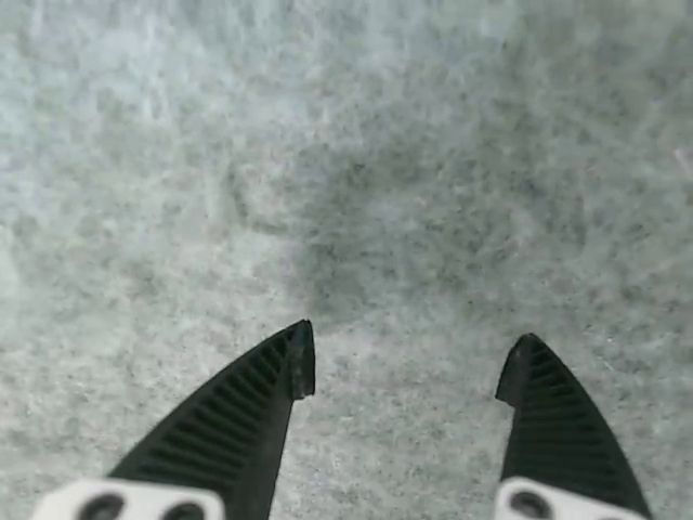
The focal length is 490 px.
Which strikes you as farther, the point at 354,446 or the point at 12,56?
the point at 354,446

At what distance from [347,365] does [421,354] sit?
2.0 cm

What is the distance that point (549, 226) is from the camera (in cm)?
11.5

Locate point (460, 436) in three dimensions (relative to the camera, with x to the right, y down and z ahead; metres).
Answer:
(0.030, 0.050, 0.140)

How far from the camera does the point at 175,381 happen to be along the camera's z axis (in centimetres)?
13.5

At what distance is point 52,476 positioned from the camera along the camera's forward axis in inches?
5.94

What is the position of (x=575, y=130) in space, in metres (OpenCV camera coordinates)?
(0.048, -0.028, 0.107)

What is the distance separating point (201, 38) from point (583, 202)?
0.091 m

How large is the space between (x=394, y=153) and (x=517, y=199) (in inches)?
1.20

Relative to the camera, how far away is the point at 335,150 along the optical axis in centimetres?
10.9

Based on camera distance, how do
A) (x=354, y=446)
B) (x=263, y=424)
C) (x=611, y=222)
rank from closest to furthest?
(x=263, y=424) < (x=611, y=222) < (x=354, y=446)

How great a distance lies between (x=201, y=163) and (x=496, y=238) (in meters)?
0.071

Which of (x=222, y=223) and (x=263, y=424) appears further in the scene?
(x=222, y=223)

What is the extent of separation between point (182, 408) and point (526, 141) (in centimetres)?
9.0

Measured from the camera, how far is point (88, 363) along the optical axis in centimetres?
13.4

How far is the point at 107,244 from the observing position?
120mm

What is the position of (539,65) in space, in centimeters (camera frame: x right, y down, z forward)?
(3.8, -4.1, 10.2)

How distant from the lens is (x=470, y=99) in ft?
0.343

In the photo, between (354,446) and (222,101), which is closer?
(222,101)

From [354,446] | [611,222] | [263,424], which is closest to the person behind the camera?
[263,424]

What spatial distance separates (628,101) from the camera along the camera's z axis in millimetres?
104

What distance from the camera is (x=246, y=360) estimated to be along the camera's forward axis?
0.345 feet

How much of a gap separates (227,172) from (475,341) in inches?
2.96
